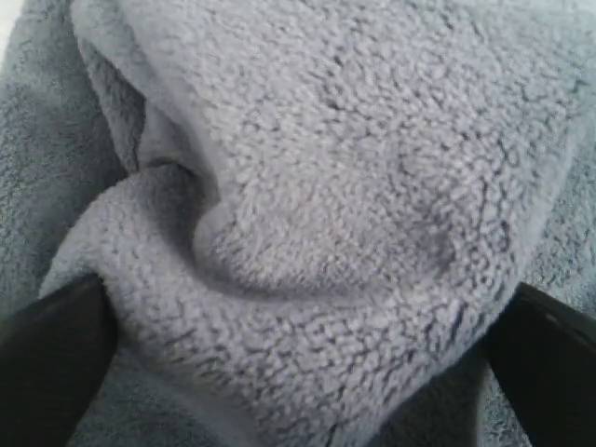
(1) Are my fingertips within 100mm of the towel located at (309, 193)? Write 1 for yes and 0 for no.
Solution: 1
